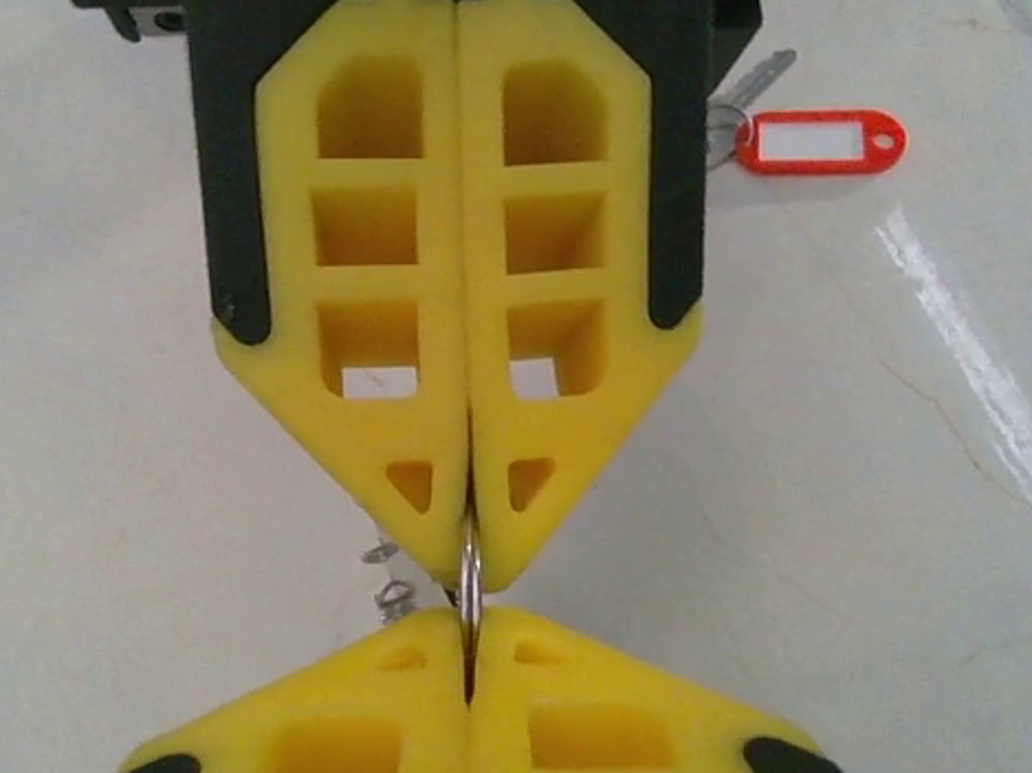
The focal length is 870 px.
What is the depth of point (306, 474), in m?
0.27
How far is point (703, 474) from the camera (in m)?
0.23
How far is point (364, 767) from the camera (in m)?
0.07
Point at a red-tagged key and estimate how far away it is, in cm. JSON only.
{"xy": [780, 142], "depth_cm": 26.6}
